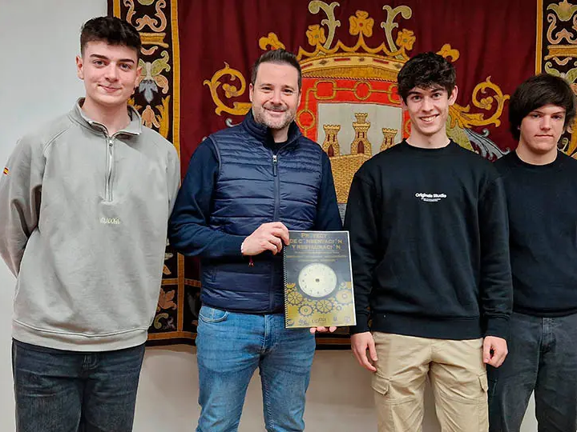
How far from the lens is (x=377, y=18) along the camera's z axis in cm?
248

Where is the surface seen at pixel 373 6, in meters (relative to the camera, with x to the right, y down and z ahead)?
(0.37, -0.92, 2.48)

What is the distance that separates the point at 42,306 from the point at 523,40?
2.26m

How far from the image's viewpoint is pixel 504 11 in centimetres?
255

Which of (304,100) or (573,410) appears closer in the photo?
(573,410)

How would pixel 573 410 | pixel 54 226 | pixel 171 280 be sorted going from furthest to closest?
pixel 171 280
pixel 573 410
pixel 54 226

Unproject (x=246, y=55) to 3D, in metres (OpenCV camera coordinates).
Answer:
(-0.18, -0.68, 2.40)

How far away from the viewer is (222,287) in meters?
1.83

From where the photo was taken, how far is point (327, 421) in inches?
102

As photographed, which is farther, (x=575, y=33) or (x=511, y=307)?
(x=575, y=33)

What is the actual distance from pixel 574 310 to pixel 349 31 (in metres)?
1.45

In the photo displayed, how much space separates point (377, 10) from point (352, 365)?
1593 millimetres

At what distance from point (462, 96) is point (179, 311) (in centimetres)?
156

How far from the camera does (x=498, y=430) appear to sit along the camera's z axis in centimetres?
200

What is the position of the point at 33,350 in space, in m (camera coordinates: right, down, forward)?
(-0.73, 0.39, 1.62)

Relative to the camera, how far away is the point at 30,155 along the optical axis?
1.65m

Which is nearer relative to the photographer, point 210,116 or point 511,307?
point 511,307

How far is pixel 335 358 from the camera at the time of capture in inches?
101

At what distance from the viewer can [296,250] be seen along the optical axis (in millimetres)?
1794

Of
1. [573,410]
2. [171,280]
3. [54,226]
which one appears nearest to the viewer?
[54,226]

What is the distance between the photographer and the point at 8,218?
5.51 ft

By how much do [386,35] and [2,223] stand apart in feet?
5.62

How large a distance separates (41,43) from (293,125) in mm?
1166
